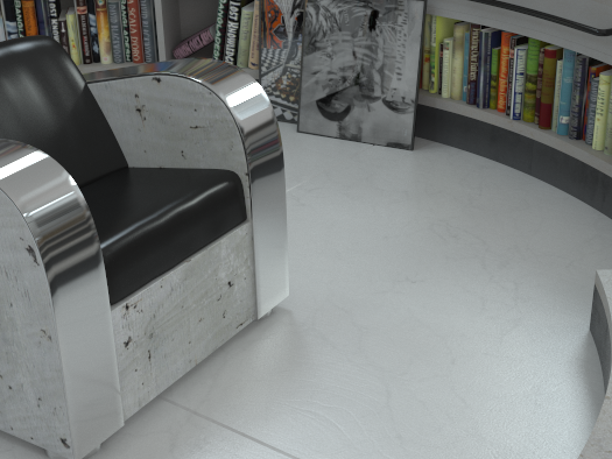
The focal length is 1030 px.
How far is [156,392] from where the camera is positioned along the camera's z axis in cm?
236

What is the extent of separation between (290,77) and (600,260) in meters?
1.56

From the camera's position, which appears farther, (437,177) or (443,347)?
(437,177)

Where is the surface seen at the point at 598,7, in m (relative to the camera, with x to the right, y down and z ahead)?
(0.89, -0.68, 3.12)

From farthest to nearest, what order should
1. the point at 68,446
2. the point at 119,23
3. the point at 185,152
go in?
the point at 119,23 > the point at 185,152 > the point at 68,446

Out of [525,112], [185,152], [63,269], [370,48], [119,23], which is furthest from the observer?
[119,23]

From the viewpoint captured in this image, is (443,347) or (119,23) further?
(119,23)

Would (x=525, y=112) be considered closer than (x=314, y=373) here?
No

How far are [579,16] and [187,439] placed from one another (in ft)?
6.03

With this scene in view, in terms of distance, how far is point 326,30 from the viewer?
3864 millimetres

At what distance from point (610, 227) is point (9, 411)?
1.90 meters

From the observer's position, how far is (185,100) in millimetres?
2513

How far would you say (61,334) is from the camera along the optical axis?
6.66ft

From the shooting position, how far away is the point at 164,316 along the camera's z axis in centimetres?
232

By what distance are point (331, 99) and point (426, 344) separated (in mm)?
1547

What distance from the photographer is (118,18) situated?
4226 millimetres

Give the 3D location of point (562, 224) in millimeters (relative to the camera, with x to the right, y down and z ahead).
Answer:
(807, -17, 3225)

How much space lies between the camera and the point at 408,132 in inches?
150

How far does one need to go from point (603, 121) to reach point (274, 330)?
1333mm

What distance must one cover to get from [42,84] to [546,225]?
1582 millimetres

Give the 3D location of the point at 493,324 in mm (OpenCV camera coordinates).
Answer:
(491, 248, 2684)

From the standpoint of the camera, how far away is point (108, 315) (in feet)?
7.03

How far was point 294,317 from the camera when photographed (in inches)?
108
